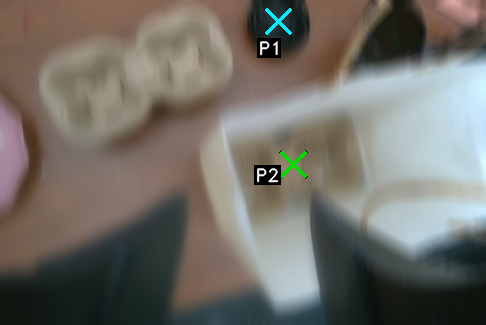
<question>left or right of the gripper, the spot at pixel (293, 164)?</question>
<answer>right</answer>
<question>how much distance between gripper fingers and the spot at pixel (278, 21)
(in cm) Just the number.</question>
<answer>37.5</answer>
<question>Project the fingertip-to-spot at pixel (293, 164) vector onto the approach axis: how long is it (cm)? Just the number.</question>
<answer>21.4</answer>
